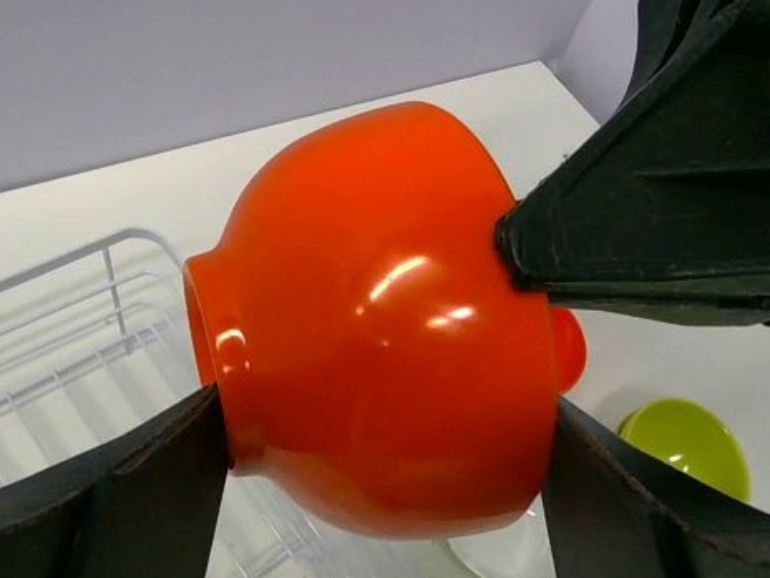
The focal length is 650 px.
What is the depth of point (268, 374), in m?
0.126
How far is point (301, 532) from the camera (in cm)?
45.8
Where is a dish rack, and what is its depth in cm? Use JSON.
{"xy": [25, 372], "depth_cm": 45.7}
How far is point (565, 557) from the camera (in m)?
0.123
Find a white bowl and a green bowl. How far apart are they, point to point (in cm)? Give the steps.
White bowl: at (508, 557), depth ≈ 48.6 cm
Green bowl: at (674, 431), depth ≈ 53.3 cm
Gap in the image plane ≈ 16.8 cm
Depth gap = 53.3 − 48.6 = 4.7 cm
Distance = √(gap in the image plane² + depth gap²) = √(16.8² + 4.7²) = 17.4 cm
